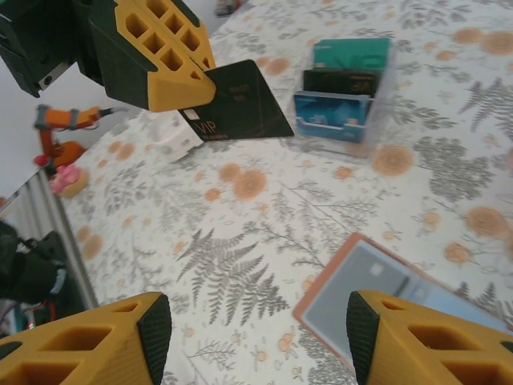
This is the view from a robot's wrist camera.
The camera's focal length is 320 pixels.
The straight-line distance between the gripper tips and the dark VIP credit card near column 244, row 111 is 0.13 m.
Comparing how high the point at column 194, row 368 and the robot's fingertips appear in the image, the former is lower.
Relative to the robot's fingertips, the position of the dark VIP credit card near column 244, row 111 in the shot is higher.
